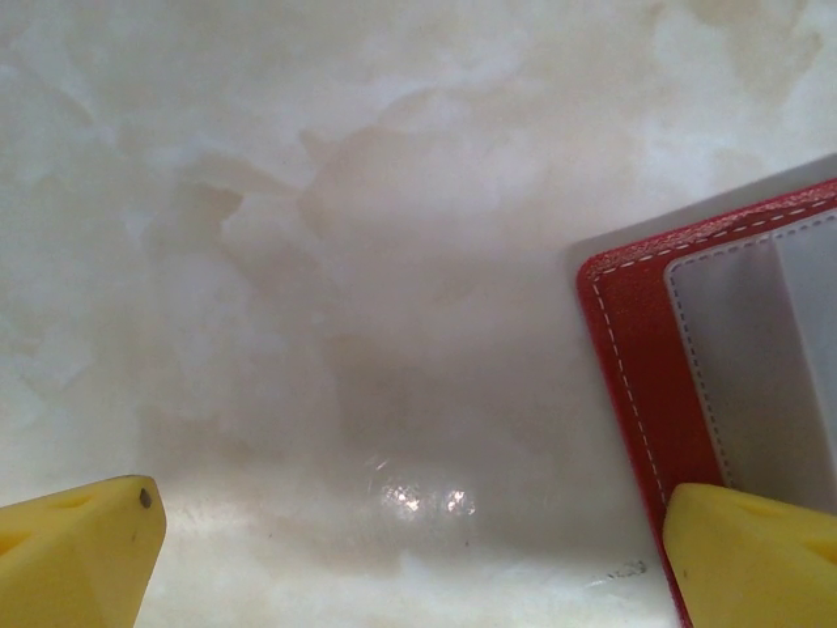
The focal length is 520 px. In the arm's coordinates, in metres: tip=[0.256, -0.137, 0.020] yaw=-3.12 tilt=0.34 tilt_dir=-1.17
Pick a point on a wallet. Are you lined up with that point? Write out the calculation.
Wallet: at (710, 314)
Spot straight below the gripper: (421, 479)
Offset right in the image ≈ 0.051 m
Offset up in the image ≈ 0.035 m
Image right, in the arm's axes = (cos(yaw), sin(yaw)) = (cos(-3.12), sin(-3.12)) = (-1.000, -0.022)
Image up, in the arm's axes = (-sin(yaw), cos(yaw)) = (0.022, -1.000)
Move = offset right · image right + offset up · image up = 0.051 · (-1.000, -0.022) + 0.035 · (0.022, -1.000) = (-0.050, -0.036) m
New position = tip + move = (0.256, -0.137) + (-0.050, -0.036) = (0.206, -0.173) m
Length of the move = √((-0.050)² + (-0.036)²) = 0.062 m
Lined up (within 0.02 m)? 0.062 ≥ 0.02, so no
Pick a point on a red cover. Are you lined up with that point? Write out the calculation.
Red cover: at (623, 291)
Spot straight below the gripper: (421, 479)
Offset right in the image ≈ 0.036 m
Offset up in the image ≈ 0.039 m
Image right, in the arm's axes = (cos(yaw), sin(yaw)) = (cos(-3.12), sin(-3.12)) = (-1.000, -0.022)
Image up, in the arm's axes = (-sin(yaw), cos(yaw)) = (0.022, -1.000)
Move = offset right · image right + offset up · image up = 0.036 · (-1.000, -0.022) + 0.039 · (0.022, -1.000) = (-0.035, -0.040) m
New position = tip + move = (0.256, -0.137) + (-0.035, -0.040) = (0.221, -0.177) m
Length of the move = √((-0.035)² + (-0.040)²) = 0.053 m
Lined up (within 0.02 m)? 0.053 ≥ 0.02, so no
